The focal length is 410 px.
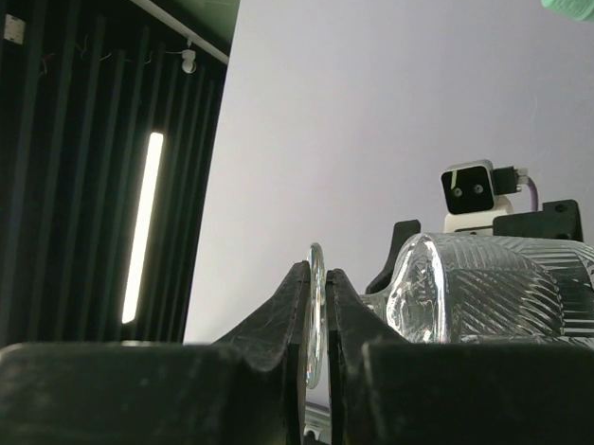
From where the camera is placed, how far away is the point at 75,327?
2.191 m

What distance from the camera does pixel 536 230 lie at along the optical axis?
27.6 centimetres

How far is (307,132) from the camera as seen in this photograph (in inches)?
33.76

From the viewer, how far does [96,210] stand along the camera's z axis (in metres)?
2.139

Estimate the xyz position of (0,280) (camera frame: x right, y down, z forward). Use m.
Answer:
(-1.200, 0.237, 1.741)

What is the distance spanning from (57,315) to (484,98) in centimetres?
211.6

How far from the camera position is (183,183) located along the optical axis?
2749mm

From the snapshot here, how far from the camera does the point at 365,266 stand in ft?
2.793

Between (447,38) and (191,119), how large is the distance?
214.2 cm

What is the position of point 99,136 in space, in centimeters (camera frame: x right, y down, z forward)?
(-97.0, -42.3, 208.3)

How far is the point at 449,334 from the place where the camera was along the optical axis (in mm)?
143

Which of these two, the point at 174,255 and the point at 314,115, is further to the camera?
the point at 174,255

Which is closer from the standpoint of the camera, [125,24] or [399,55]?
[399,55]

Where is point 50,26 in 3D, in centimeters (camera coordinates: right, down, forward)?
(-99.0, -79.0, 171.4)

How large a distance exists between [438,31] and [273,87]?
0.347 m

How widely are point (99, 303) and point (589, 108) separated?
2.415 m

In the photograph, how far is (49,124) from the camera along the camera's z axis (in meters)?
1.809

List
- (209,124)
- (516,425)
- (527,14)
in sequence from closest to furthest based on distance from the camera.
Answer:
(516,425) → (527,14) → (209,124)

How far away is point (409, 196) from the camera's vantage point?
2.657 feet

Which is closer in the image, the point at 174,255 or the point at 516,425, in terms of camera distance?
the point at 516,425

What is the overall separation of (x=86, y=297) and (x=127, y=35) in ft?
4.399

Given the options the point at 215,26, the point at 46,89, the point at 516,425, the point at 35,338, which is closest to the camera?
the point at 516,425

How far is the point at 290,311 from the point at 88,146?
7.280 ft
